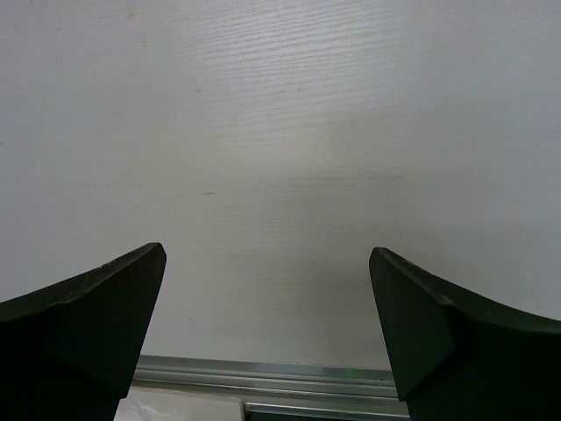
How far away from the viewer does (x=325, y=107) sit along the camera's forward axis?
253mm

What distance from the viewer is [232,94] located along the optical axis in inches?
10.36

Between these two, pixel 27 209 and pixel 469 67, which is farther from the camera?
pixel 27 209

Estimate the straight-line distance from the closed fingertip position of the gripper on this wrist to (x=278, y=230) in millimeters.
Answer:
132

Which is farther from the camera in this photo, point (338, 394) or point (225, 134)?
point (338, 394)

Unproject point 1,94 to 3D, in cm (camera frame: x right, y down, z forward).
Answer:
(-24.8, -10.8, 30.1)

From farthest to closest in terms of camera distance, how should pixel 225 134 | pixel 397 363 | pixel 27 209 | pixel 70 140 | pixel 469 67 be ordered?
pixel 27 209 → pixel 70 140 → pixel 225 134 → pixel 469 67 → pixel 397 363

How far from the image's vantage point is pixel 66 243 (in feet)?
1.06

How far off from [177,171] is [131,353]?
19.1cm

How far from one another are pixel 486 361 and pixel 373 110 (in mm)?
213

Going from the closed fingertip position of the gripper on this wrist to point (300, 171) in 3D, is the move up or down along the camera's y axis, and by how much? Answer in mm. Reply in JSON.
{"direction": "up", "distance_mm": 51}

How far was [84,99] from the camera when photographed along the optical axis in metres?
0.29

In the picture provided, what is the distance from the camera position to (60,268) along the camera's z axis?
0.33 m

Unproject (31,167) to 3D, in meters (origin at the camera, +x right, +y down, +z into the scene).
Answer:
(-0.229, -0.044, 0.312)

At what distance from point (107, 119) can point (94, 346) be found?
0.24 m

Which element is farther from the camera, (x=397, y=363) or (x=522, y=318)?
(x=397, y=363)

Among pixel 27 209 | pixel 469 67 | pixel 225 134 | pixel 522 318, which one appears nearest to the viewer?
pixel 522 318

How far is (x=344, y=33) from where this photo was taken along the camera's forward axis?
24.0cm

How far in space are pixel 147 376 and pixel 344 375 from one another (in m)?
0.19

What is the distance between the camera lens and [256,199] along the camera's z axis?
0.914ft

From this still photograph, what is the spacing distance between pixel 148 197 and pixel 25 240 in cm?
14.5

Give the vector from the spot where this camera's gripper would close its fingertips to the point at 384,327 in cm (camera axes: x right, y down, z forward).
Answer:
(4.5, 2.5, -2.2)

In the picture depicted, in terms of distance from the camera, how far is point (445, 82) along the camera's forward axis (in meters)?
0.23

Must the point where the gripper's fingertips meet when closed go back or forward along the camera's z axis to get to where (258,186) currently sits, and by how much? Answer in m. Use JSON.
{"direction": "forward", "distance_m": 0.126}

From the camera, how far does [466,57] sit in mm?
229

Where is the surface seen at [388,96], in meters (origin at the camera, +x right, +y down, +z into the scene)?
(0.077, -0.085, 0.243)

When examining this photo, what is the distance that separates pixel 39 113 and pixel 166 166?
0.13 m
